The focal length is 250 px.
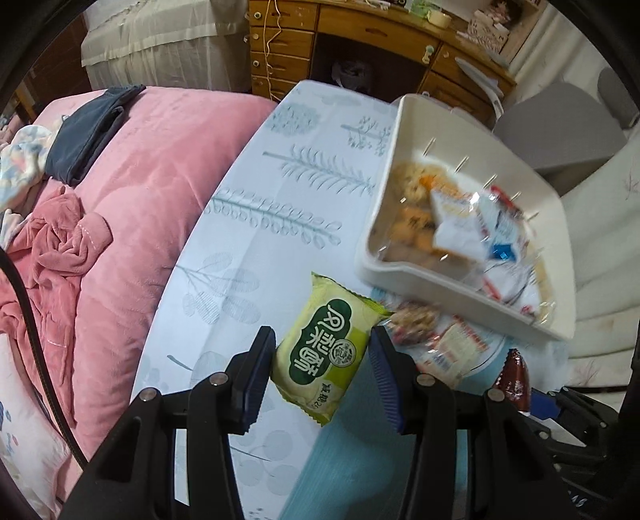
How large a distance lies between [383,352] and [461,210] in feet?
0.593

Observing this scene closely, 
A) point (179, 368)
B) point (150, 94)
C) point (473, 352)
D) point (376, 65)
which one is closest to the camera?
point (179, 368)

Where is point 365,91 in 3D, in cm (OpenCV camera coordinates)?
(28.2, -109.0, 118.0)

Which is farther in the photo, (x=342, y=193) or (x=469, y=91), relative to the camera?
(x=469, y=91)

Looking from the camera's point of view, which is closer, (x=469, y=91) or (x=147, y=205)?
(x=147, y=205)

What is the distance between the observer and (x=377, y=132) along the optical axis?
32.9cm

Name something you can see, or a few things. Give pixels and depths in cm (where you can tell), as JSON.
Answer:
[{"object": "grey chair", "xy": [560, 132]}, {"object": "wooden desk", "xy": [360, 44]}, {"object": "table", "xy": [256, 256], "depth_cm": 25.1}, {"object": "white bin", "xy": [460, 280]}, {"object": "yellow-green snack packet", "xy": [325, 351], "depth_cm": 11.0}]

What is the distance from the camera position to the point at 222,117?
0.460m

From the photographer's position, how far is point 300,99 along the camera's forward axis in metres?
0.335

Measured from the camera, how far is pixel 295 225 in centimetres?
26.7

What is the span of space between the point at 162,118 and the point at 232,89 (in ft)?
2.696

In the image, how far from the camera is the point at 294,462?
0.637 ft

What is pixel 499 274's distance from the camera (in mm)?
200

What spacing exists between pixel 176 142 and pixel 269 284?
45.2 centimetres

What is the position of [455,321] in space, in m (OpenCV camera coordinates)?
(0.154, 0.056, 0.244)

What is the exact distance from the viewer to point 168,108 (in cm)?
46.6

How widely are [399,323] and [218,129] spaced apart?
1.720 feet

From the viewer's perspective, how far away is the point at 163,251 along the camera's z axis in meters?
0.385
